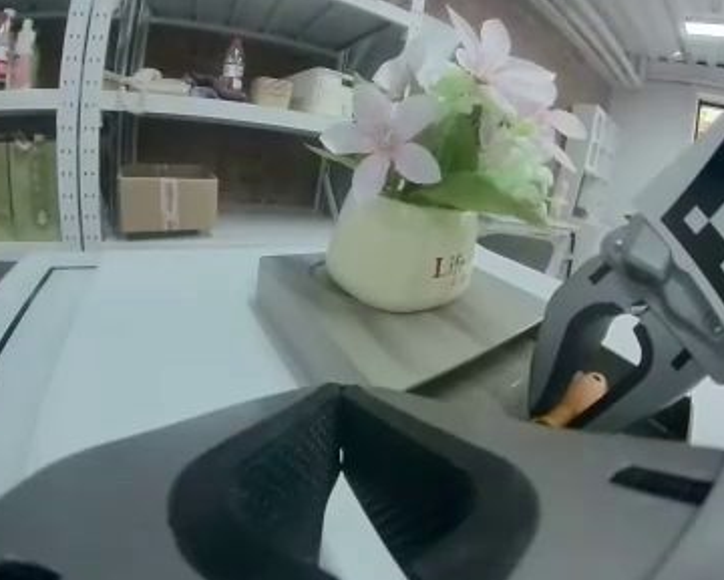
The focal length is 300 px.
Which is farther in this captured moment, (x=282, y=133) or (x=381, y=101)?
(x=282, y=133)

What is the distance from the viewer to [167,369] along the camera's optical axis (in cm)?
18.6

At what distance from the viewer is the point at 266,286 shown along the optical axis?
255 mm

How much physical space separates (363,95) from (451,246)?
120mm

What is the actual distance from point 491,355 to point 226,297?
0.835ft

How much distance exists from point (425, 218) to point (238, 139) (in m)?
1.35

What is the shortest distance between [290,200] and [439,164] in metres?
1.43

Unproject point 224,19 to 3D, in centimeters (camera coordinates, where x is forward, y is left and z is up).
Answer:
(84.3, 53.8, 107.1)

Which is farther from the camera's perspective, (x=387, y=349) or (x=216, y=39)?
(x=216, y=39)

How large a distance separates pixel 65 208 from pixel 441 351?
0.94 metres

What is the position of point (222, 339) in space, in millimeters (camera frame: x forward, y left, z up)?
(228, 110, -42)

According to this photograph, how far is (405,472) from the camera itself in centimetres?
8.1

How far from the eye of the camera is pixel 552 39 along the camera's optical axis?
1.98 meters

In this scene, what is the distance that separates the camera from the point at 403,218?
7.67 inches

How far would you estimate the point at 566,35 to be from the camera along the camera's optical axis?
2.02m

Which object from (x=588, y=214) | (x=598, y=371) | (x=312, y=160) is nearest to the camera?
(x=598, y=371)

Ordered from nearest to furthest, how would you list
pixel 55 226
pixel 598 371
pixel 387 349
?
pixel 387 349 < pixel 598 371 < pixel 55 226

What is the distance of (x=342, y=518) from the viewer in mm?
132

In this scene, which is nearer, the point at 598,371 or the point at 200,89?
the point at 598,371

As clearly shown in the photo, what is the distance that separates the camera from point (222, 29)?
3.001 ft

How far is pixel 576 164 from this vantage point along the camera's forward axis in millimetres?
2581

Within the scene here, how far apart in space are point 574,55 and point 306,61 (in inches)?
115.35

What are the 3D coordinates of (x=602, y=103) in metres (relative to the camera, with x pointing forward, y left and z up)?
(2.783, -3.007, 2.114)
